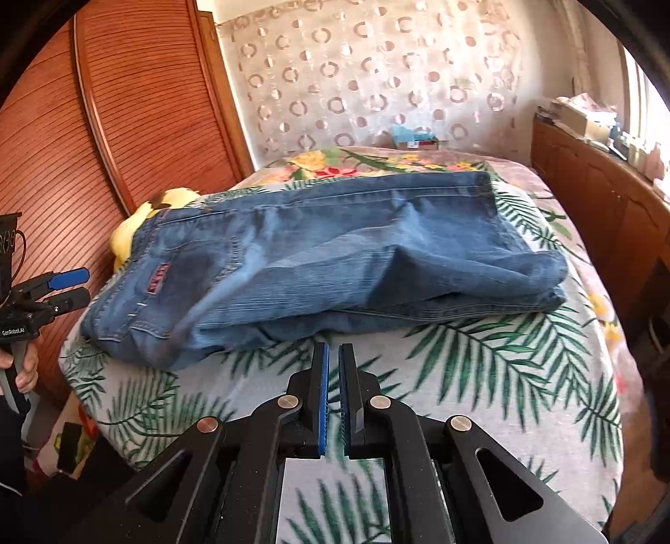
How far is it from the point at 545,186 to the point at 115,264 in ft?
5.440

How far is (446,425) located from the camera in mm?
63

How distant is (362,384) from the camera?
0.290 feet

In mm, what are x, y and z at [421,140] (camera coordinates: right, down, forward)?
(627, -963, 1644)

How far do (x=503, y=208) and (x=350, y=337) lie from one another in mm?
268

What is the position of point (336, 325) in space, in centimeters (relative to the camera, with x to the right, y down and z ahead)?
(0.1, 3.7, 17.7)

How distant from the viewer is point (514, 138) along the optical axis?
1457 mm

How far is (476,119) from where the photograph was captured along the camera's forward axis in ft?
4.877

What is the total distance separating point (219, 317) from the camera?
0.403 ft

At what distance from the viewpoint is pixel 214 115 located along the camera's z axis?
3.499ft

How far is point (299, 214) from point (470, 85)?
1.949 meters

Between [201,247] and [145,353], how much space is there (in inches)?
5.81

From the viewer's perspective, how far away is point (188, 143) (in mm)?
950

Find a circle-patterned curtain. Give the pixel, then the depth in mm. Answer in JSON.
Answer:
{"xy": [376, 82], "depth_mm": 1553}

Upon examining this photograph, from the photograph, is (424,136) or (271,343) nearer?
(271,343)

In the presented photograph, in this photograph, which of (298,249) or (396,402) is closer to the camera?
(396,402)

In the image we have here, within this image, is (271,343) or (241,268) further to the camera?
(241,268)

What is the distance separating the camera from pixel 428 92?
150.5 centimetres

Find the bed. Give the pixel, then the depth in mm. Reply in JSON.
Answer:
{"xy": [482, 377], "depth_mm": 142}
